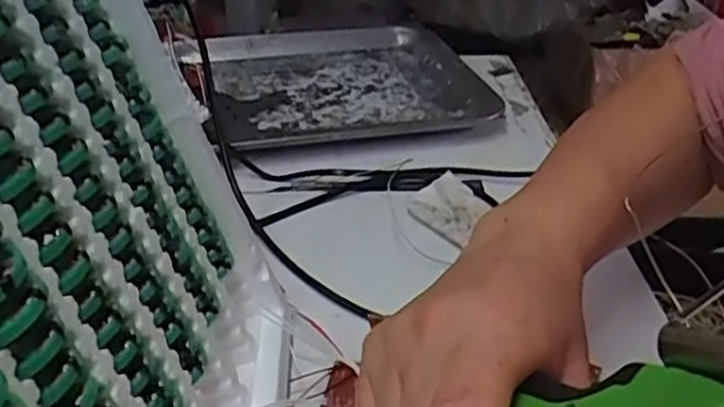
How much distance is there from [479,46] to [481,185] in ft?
5.447

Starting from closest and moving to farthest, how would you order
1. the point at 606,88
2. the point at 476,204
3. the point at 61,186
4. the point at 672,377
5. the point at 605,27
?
the point at 672,377 → the point at 61,186 → the point at 476,204 → the point at 606,88 → the point at 605,27

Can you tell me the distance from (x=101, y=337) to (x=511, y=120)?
464 mm

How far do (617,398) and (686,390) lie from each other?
2.0 centimetres

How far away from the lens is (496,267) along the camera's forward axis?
26.6 cm

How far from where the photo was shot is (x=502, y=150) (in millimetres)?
591

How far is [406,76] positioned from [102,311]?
1.709ft

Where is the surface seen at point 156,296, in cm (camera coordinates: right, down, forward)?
(-7.3, 3.3, 25.6)

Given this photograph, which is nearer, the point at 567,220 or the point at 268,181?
the point at 567,220

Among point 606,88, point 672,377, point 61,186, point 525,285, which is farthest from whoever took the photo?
point 606,88

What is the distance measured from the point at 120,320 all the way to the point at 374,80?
19.65 inches

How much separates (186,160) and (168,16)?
354 mm

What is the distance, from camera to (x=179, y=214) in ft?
0.985

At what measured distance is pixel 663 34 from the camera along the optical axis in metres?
2.129

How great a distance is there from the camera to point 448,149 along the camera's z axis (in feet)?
1.906

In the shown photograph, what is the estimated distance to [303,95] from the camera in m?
0.657

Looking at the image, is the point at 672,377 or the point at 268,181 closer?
the point at 672,377

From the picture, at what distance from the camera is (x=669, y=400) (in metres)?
0.177

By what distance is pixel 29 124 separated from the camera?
0.208 m

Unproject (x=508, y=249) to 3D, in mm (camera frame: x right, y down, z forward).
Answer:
(57, 18, 282)

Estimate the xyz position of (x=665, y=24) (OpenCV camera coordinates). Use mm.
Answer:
(913, -538, 2174)

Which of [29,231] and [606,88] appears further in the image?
[606,88]

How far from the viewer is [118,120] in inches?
10.40
